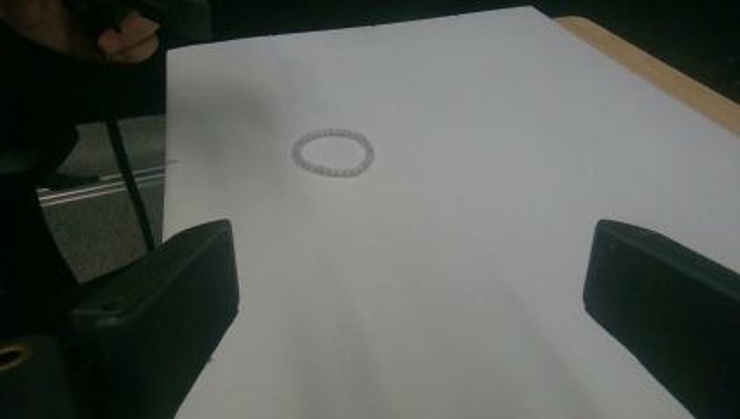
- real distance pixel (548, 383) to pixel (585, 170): 7.6 in
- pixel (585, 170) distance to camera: 12.6 in
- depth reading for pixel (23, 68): 11.4 in
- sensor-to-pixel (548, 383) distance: 8.0 in
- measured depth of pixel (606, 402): 7.8 in
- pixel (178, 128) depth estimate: 13.5 in
